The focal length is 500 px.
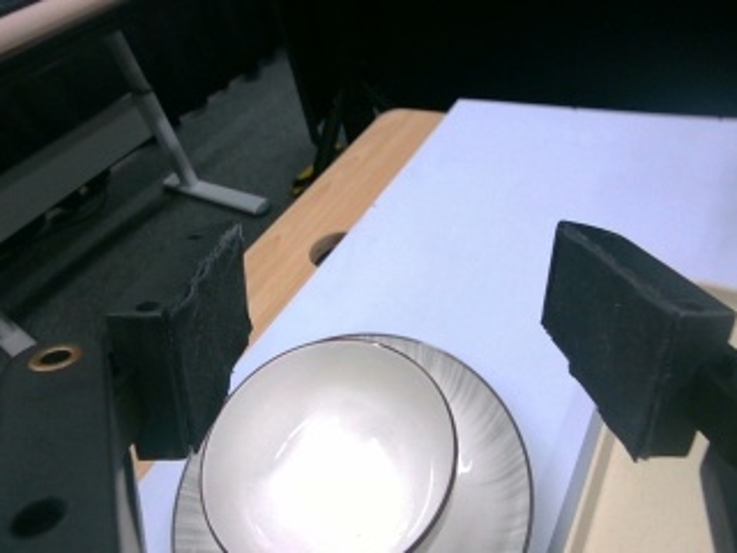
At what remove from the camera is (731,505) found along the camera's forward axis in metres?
0.07

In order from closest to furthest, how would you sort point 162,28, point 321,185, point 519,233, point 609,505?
point 609,505 → point 519,233 → point 321,185 → point 162,28

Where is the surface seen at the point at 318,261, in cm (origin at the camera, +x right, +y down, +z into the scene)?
(-4.4, -1.3, 45.0)

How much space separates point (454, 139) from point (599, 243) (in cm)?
43.9

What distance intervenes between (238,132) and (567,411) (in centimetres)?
209.0

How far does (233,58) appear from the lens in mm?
2398

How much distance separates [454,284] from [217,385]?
11.66 inches

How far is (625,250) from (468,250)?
1.001 feet

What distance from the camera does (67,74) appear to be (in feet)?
5.76

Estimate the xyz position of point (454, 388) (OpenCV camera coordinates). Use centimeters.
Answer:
(4.9, 6.4, 28.6)

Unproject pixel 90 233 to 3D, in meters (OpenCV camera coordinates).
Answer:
(-1.017, -0.156, 1.821)

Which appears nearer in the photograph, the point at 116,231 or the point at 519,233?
the point at 519,233

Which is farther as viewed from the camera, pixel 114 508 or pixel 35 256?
pixel 35 256

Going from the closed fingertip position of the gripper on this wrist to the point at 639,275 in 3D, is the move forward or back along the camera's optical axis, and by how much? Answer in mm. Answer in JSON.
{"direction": "back", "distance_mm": 25}

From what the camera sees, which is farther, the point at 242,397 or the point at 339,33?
the point at 339,33

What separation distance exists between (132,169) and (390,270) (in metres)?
2.05

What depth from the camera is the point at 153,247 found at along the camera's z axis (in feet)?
5.52

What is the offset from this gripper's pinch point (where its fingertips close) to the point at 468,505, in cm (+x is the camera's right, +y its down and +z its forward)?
(4.7, 12.1, 14.6)

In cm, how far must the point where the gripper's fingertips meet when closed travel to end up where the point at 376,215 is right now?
34.5

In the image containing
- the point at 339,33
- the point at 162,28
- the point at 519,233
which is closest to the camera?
the point at 519,233

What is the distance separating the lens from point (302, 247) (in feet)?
1.54

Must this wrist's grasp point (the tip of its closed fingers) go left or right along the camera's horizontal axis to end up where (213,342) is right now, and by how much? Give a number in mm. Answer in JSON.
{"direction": "left", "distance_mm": 32}

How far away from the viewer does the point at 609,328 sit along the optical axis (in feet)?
0.29

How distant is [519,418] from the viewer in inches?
11.35

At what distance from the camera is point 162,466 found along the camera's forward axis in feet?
1.03

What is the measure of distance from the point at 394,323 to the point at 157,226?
5.303ft

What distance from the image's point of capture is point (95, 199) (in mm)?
1985
